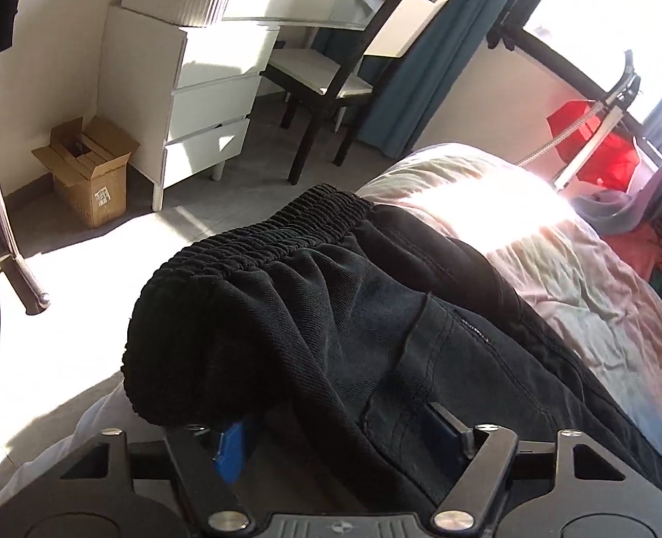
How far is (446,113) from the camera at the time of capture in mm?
1789

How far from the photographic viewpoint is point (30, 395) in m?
0.723

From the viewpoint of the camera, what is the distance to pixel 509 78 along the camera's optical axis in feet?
5.066

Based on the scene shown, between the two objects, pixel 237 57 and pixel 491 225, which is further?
pixel 237 57

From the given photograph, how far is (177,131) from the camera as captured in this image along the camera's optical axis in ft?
3.429

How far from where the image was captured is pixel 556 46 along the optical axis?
1454mm

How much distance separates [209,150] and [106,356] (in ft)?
2.464

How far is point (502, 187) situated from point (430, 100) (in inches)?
52.18

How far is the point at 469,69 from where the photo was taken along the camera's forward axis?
63.95 inches

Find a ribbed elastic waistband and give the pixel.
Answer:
(287,230)

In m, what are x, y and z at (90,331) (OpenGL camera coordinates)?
(-0.666, -0.151, -0.901)

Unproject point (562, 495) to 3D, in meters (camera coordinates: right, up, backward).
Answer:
(0.046, -0.043, -0.055)

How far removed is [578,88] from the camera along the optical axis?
4.654 ft

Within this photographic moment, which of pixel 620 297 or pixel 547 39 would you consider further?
pixel 547 39

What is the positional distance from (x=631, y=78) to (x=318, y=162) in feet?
4.591

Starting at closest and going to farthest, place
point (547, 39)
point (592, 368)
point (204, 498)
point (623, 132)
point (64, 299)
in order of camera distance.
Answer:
point (204, 498) → point (592, 368) → point (64, 299) → point (623, 132) → point (547, 39)

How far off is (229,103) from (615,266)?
1.186 meters

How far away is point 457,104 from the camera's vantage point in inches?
68.41
